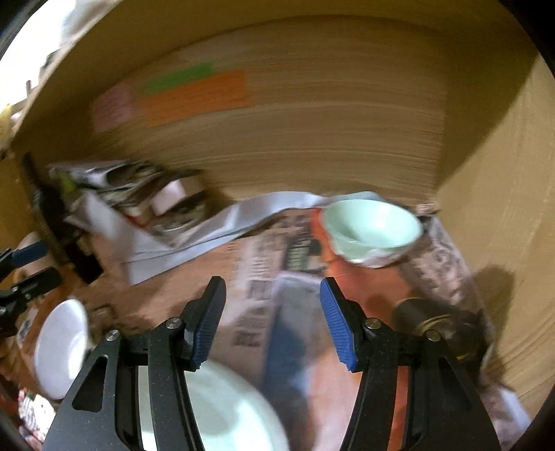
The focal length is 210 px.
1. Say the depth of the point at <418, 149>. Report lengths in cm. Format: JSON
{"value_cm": 26.4}
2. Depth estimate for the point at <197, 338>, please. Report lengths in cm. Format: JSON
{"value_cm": 6.7}
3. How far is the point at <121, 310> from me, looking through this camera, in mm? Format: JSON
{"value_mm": 244}
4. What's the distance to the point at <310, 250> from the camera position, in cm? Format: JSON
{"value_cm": 30.6}
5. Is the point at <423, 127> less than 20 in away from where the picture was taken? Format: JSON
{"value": true}
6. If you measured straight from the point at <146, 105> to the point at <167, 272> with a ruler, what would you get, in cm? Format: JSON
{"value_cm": 30.5}
